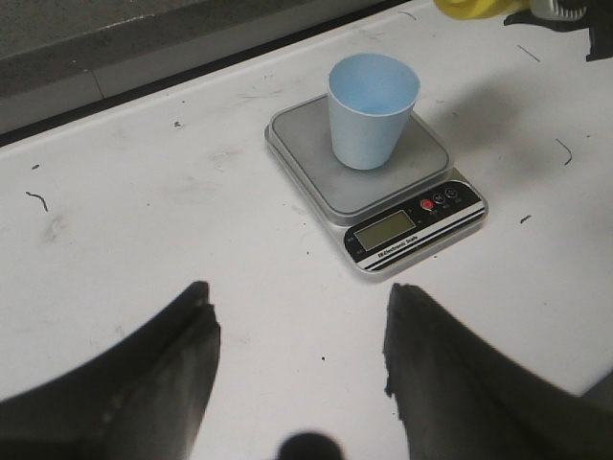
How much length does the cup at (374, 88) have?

roughly 9.9 centimeters

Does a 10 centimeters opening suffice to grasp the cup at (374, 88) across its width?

yes

